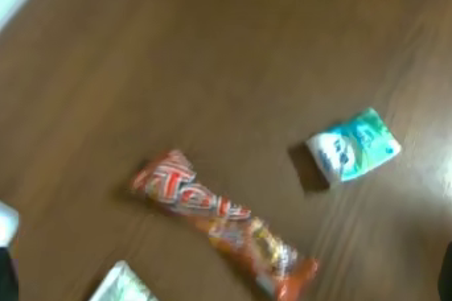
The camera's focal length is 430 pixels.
Vertical direction of the teal packet located at x=357, y=144 from the crinkled packet located at x=280, y=268 in the frame: up
The crinkled packet located at x=280, y=268 sits, compared with the teal packet located at x=357, y=144, to the left in the photo.
